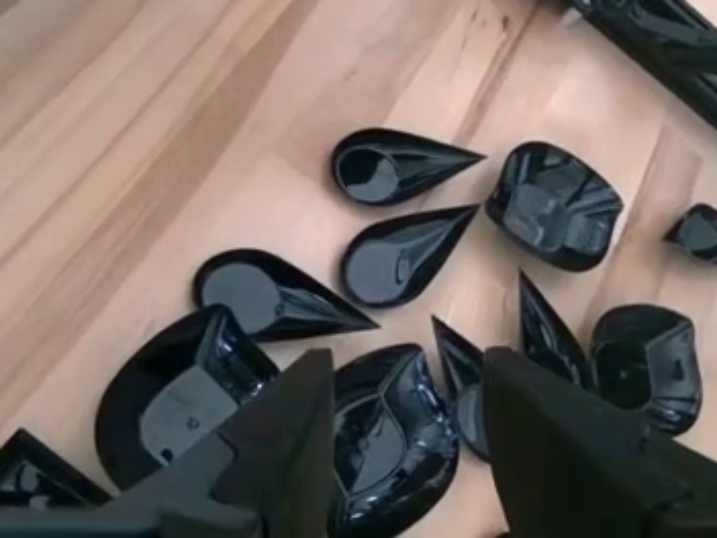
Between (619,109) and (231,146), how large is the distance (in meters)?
0.31

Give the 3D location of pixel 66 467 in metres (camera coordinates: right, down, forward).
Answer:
(-0.129, 0.088, 0.290)

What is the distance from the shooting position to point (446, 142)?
0.44 meters

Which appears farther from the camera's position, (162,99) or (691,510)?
(162,99)

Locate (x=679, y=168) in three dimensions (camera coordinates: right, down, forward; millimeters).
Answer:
(251, -78, 517)

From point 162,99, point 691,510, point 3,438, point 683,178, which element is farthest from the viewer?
point 683,178

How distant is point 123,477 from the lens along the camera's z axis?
0.946ft

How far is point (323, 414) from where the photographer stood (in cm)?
8.8

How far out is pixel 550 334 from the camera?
0.41m

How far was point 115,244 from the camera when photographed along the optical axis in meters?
0.34

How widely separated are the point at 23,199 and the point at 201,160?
0.305 ft

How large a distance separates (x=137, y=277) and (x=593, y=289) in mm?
294

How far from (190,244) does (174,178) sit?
38 mm

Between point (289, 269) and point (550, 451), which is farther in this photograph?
point (289, 269)

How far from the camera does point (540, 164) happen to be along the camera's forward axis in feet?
1.41

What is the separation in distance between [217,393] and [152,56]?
197mm

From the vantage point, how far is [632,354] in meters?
0.42

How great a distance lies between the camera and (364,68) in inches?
16.89

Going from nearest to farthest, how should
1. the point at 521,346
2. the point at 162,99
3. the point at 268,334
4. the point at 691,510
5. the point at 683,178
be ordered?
the point at 691,510 → the point at 268,334 → the point at 162,99 → the point at 521,346 → the point at 683,178

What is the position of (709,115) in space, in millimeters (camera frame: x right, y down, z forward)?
(289, -126, 543)

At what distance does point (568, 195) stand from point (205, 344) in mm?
255

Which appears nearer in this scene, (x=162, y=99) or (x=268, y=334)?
(x=268, y=334)

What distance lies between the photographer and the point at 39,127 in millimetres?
339
